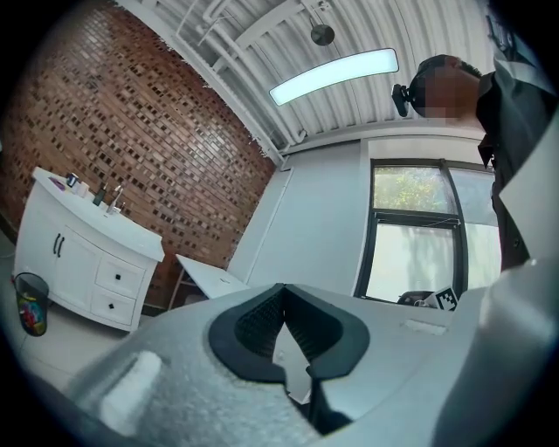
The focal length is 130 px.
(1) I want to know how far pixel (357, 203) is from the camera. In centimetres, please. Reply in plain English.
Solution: Looking through the camera, pixel (357, 203) is about 104.4 centimeters away.
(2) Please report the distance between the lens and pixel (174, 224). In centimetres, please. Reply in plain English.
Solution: From the lens, pixel (174, 224) is about 105.5 centimeters away.
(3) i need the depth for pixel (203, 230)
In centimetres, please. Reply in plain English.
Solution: The z-distance from the camera to pixel (203, 230) is 129.8 centimeters.
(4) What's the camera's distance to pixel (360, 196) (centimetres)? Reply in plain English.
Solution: From the lens, pixel (360, 196) is about 105.9 centimeters away.
